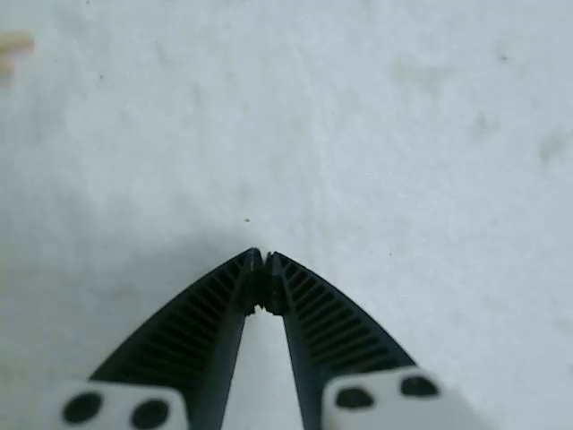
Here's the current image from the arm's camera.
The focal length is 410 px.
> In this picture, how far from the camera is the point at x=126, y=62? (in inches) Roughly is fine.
5 inches
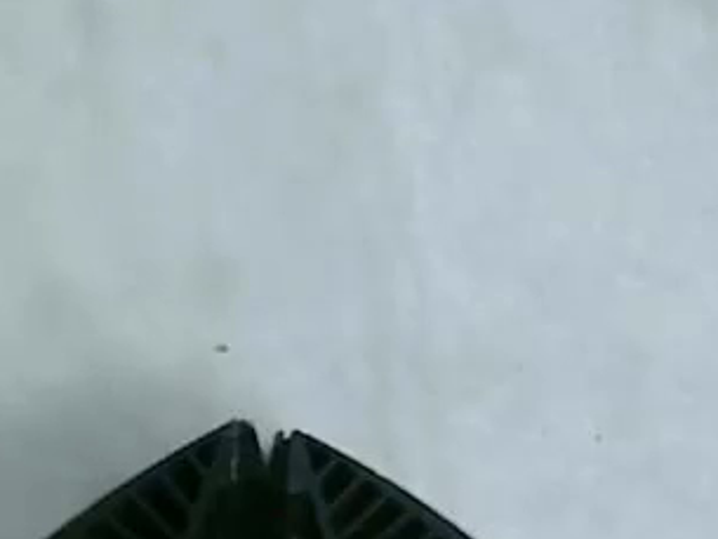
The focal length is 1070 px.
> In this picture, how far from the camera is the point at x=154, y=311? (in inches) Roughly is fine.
5 inches
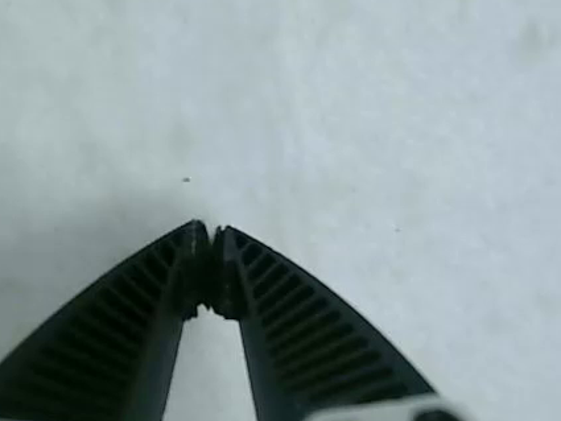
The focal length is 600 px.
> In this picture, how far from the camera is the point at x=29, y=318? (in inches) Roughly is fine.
5 inches
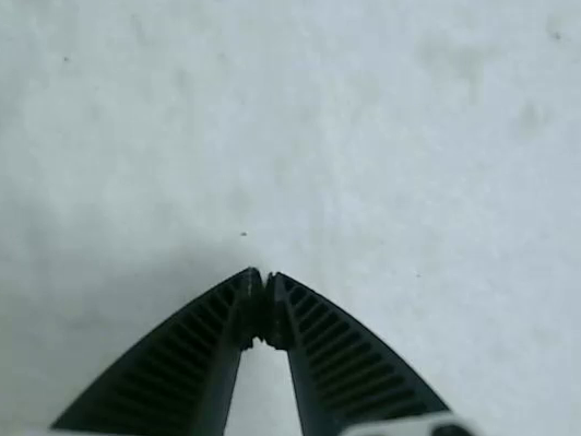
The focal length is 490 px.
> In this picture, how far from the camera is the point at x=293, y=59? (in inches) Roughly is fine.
5 inches
